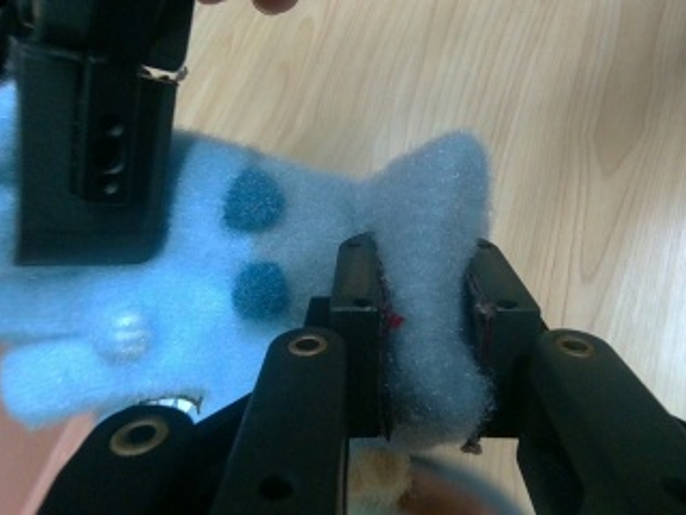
(1) The cloth near <196, 290> vs the surface at <594, 325>: is the first one nearer the camera? True or false? Write "unknown" for anything that's not in the picture.
Solution: True
(2) The surface at <498, 297> closer than 6 in to the lens? True or false?
Solution: True
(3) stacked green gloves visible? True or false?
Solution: False
